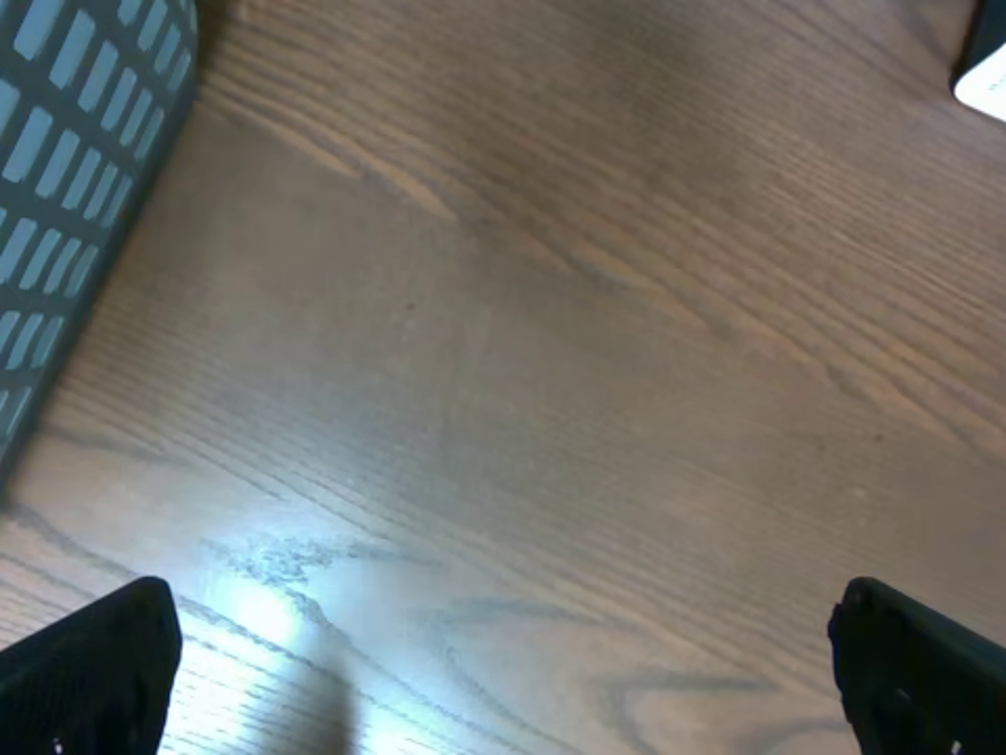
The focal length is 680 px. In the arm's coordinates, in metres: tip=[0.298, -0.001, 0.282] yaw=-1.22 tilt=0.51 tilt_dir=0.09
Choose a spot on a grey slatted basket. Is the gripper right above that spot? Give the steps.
Grey slatted basket: at (7, 103)
Where the gripper would land: (421, 456)
Gap right in the image ≈ -0.139 m
Gap up in the image ≈ 0.123 m
Image right, in the arm's axes = (cos(yaw), sin(yaw)) = (cos(-1.22), sin(-1.22)) = (0.344, -0.939)
Image up, in the arm's axes = (-sin(yaw), cos(yaw)) = (0.939, 0.344)
Move = gap right × image right + gap up × image up = -0.139 × (0.344, -0.939) + 0.123 × (0.939, 0.344) = (0.068, 0.173) m
New position = tip + move = (0.298, -0.001) + (0.068, 0.173) = (0.366, 0.172) m
Length of the move = √(0.068² + 0.173²) = 0.186 m
Lined up (within 0.02 m)? 0.186 ≥ 0.02, so no
